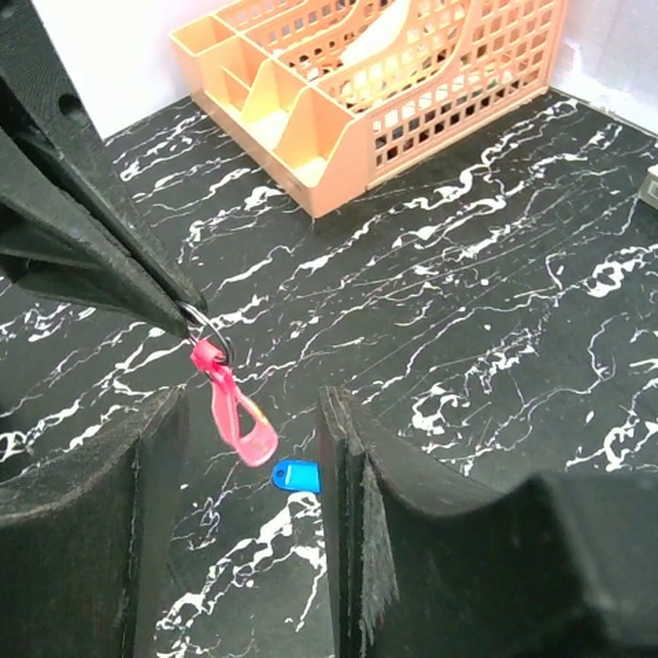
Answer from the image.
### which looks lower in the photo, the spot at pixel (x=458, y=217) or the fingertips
the fingertips

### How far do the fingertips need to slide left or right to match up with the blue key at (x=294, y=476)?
right by 20 millimetres

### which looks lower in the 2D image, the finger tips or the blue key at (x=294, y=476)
the blue key at (x=294, y=476)

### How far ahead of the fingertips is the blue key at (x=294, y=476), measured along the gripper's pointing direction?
91 millimetres

